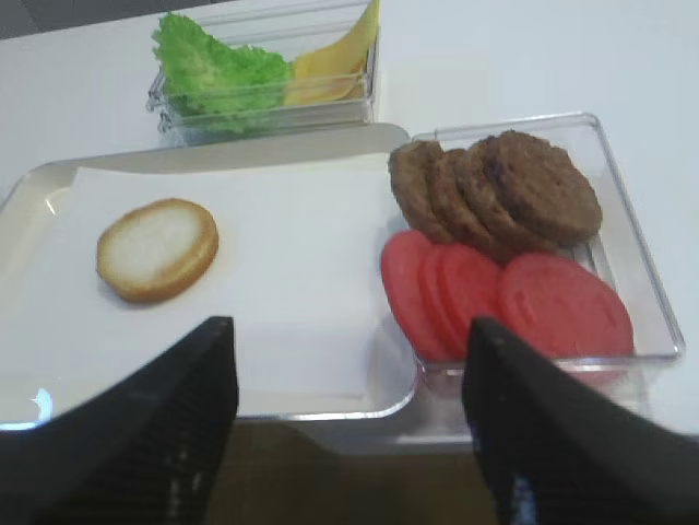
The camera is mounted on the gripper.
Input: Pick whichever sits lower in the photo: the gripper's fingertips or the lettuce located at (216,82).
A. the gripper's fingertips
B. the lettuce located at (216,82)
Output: A
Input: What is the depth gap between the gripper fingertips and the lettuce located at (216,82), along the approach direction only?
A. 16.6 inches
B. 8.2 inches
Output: A
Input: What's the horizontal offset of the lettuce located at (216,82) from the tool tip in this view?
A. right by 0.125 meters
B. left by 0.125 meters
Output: B
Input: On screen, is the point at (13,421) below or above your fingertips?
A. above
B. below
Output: B
